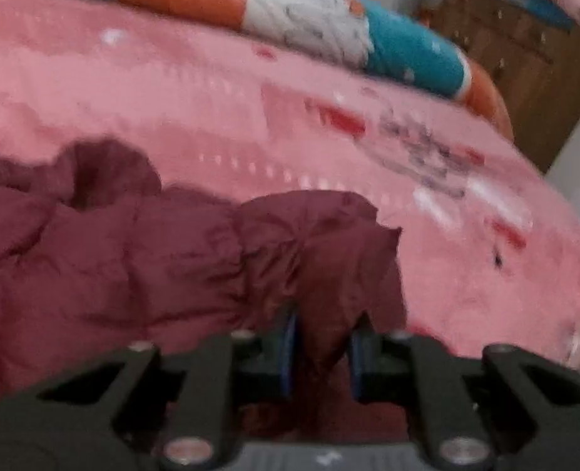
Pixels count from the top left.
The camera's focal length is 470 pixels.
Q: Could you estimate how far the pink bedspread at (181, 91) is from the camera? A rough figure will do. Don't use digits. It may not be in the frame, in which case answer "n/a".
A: forty-nine centimetres
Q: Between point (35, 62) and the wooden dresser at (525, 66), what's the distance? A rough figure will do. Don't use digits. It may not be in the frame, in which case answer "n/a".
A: one hundred fifty-seven centimetres
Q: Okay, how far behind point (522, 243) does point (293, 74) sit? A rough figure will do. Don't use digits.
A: eighteen centimetres
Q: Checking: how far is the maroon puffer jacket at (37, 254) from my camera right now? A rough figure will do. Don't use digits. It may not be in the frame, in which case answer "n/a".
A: nineteen centimetres
